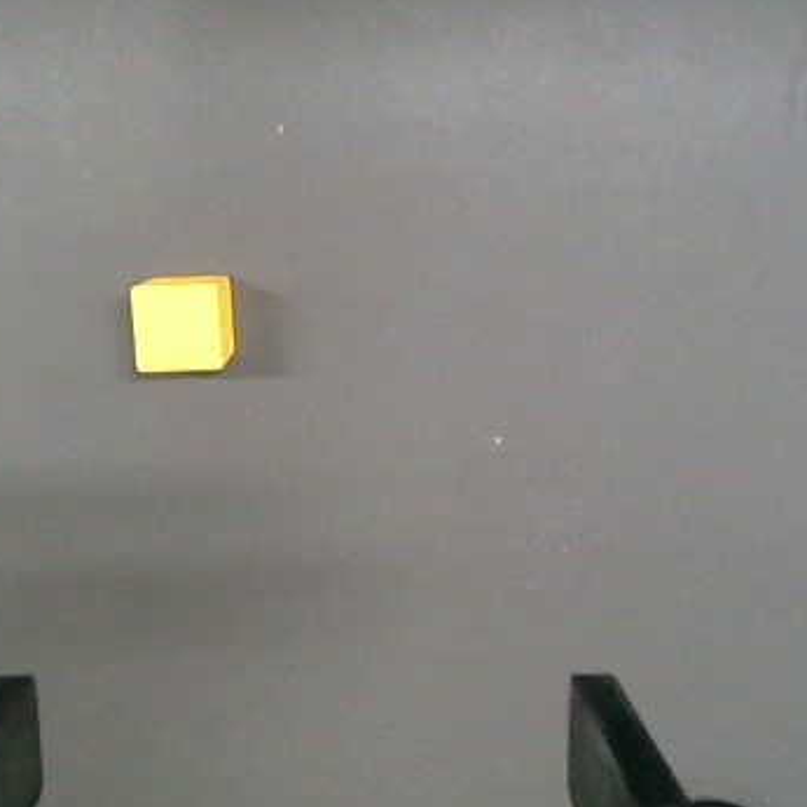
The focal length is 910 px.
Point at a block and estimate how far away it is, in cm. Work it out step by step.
Location: (181, 314)
Opposite edges: (134, 326), (232, 322)
Apparent size = sqrt((232 - 134)^2 + (326 - 322)^2) = 98 px
Physical size ≈ 5.6 cm
Depth = focal length * physical size / apparent size = 910 * 5.6 / 98 = 52.0 cm
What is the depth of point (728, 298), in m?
0.561
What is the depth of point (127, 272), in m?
0.562
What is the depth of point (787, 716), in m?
0.612
